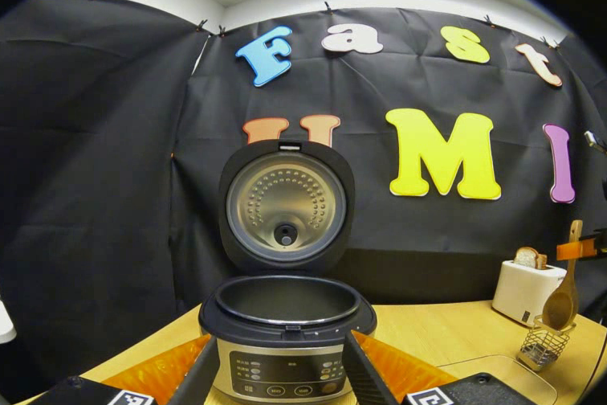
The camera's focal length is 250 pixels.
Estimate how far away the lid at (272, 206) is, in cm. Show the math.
True span: about 19.6 cm
Opposite edges: (224, 205), (353, 208)
Span in the image = sqrt((353 - 224)^2 + (208 - 205)^2) = 129 px
Depth = focal length * true span / span in the image = 250 * 19.6 / 129 = 38.0 cm
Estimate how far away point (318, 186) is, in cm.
37.5
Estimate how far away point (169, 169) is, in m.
0.789
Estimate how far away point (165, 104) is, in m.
0.748
